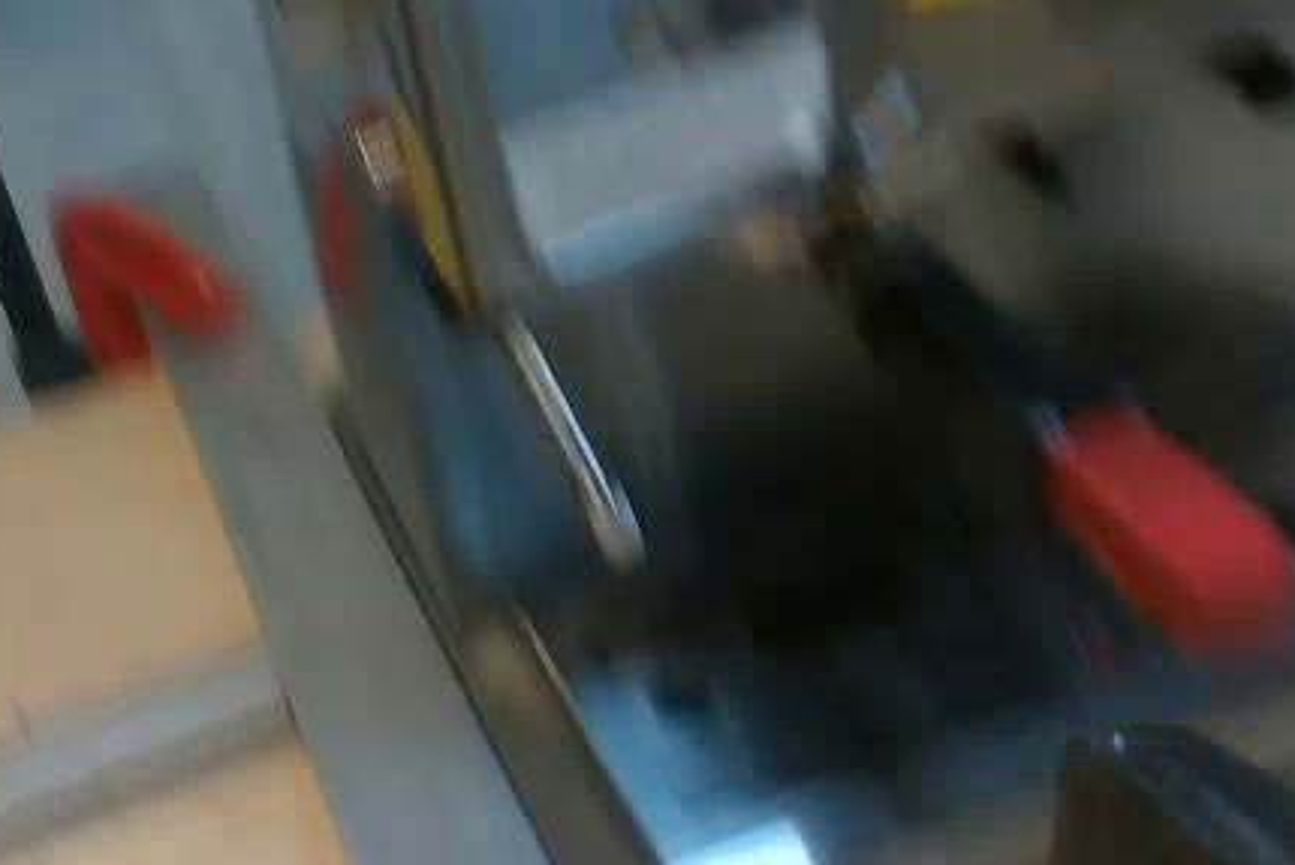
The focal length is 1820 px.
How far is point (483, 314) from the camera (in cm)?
38.8
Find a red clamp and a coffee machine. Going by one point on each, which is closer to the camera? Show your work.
Red clamp: at (1179, 537), depth ≈ 33.4 cm
Coffee machine: at (817, 106), depth ≈ 38.1 cm
Comparison: 33.4 < 38.1
Closer to the camera: red clamp
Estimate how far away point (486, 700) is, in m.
0.547
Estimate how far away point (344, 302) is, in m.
0.583
